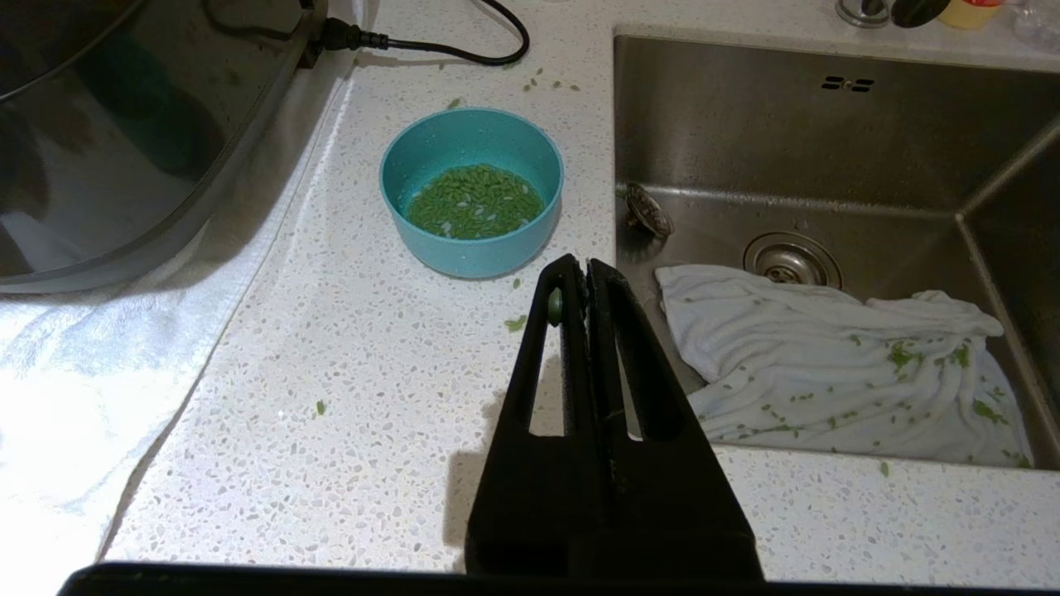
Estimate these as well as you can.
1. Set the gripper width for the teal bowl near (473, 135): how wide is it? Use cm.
around 10.4 cm
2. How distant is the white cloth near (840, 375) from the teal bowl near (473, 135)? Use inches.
around 15.7 in
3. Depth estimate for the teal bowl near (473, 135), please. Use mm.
around 342 mm
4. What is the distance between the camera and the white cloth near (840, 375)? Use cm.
around 49.2 cm
